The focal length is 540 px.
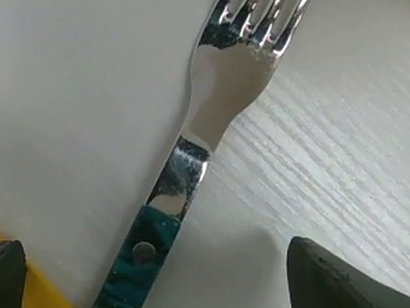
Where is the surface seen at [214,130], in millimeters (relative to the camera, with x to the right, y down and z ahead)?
(2, -6, 146)

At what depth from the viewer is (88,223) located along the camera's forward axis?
141 millimetres

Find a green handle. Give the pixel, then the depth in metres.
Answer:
[133,274], 0.141 metres

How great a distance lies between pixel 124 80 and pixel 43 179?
3.4 centimetres

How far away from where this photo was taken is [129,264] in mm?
141

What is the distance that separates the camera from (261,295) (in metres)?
0.149

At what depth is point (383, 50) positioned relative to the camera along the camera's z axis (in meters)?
0.155

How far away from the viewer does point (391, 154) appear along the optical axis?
0.510ft

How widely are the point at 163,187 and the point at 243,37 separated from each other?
0.148 feet

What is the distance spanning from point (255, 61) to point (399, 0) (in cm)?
4.4

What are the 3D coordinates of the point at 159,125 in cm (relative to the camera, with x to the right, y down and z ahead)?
(-1.2, -0.8, 14.4)

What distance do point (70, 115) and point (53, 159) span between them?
0.49 inches

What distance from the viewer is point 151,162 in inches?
5.67

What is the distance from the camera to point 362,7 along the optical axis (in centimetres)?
15.4

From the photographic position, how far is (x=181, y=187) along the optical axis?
14.4cm
